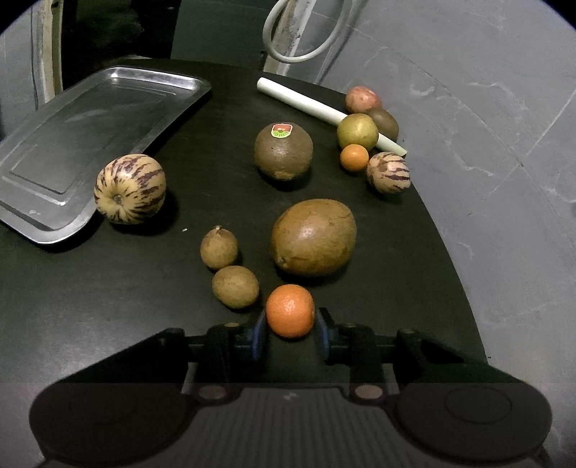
To bring the camera into contact with one of the white tube or the striped melon, which needs more travel? Answer: The white tube
In top-left-origin pixel coordinates, is the y of the white tube minus the y of the striped melon positive or negative? Answer: Negative
If someone looked at this image through the back of the sheet, on which side of the stickered brown fruit at (283, 151) would they see the striped melon, left or right? Answer: Right
Passing an item from the spot of the white tube to the spot of the striped melon, which image direction does it move: left or right? Answer: Left
By the rule that equal-sized things look smaller with distance, which of two equal-sized objects at these positions would seem largest, the striped melon or the white tube? Answer: The striped melon
Suppose the image is a map with north at the bottom. Is the white tube north of the striped melon? Answer: No
